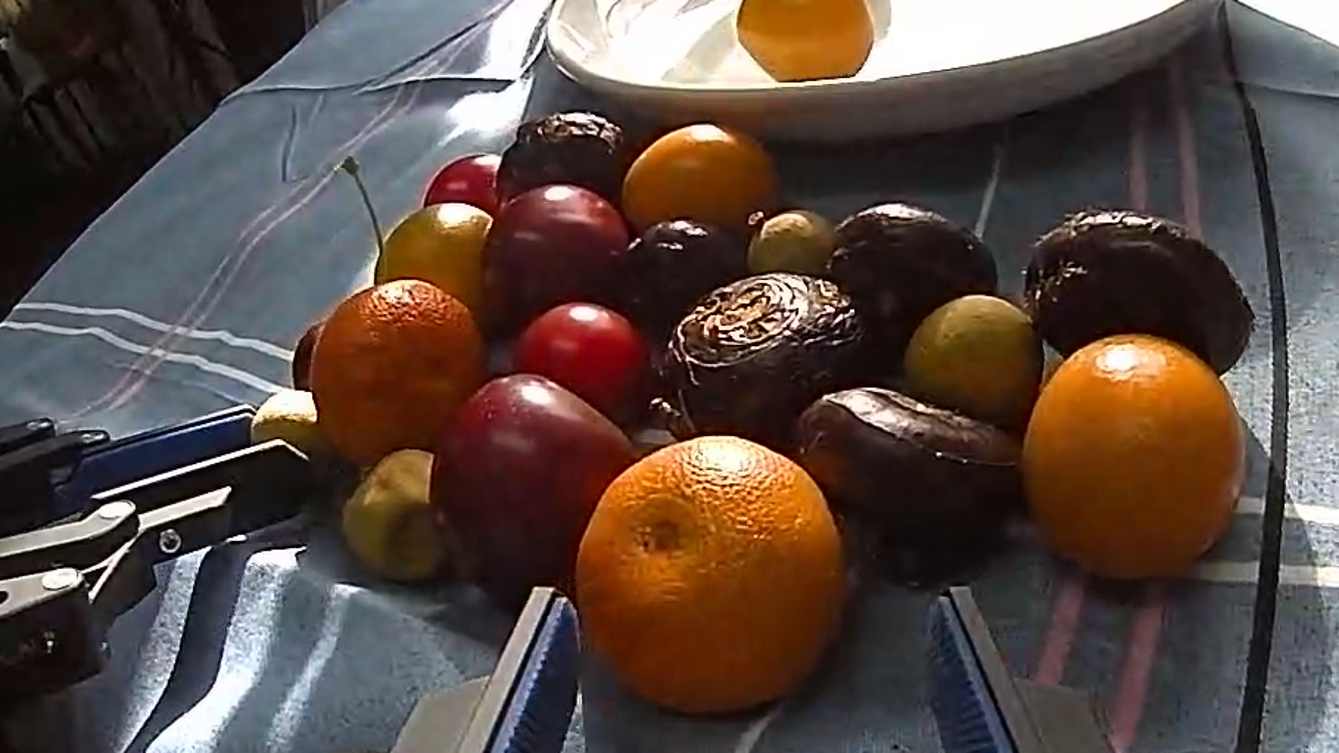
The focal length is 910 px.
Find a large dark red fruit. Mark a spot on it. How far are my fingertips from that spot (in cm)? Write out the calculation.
Where the fingertips would meet: pixel (763, 631), depth ≈ 12.9 cm
Large dark red fruit: pixel (525, 459), depth ≈ 15.5 cm
Ahead = object depth - fingertip depth = 15.5 - 12.9 = 2.6 cm
Right of the fingertips ≈ -4.2 cm
Down from the fingertips ≈ -2.3 cm
Distance = √(ahead² + right² + down²) = √(2.6² + (-4.2)² + (-2.3)²) = 5.4 cm
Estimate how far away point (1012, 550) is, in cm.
15.2
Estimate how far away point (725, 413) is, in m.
0.170
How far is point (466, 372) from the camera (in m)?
0.199
